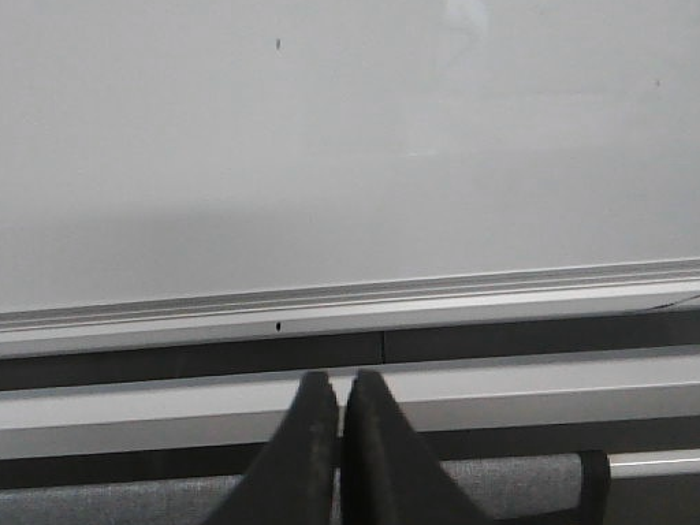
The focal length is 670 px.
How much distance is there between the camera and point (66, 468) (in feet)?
0.926

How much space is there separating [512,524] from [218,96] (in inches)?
9.25

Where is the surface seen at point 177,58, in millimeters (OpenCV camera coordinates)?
(-45, -53, 173)

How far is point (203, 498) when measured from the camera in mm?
299

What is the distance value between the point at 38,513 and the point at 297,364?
0.139 meters

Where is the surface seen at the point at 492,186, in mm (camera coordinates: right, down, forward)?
(43, -23, 201)

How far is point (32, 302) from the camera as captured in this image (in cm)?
22.6

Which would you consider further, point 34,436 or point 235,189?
point 34,436

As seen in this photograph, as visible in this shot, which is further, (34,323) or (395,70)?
(34,323)

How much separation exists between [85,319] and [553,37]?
0.565 ft

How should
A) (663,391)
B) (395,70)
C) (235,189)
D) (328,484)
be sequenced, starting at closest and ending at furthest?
(328,484) → (395,70) → (235,189) → (663,391)

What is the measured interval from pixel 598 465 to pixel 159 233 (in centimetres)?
20.5

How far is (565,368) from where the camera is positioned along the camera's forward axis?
260mm

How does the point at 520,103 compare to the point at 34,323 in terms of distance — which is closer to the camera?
the point at 520,103

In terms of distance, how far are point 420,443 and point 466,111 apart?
0.118 metres

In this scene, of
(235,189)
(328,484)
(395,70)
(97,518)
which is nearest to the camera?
(328,484)

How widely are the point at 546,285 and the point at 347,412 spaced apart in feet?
0.466

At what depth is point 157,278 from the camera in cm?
22.1

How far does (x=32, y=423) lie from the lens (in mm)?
256

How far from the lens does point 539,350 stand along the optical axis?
0.258m

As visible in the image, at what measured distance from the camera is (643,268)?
222mm

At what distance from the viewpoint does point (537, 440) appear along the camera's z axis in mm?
288

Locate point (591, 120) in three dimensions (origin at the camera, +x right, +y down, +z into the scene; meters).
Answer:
(0.067, -0.040, 0.188)
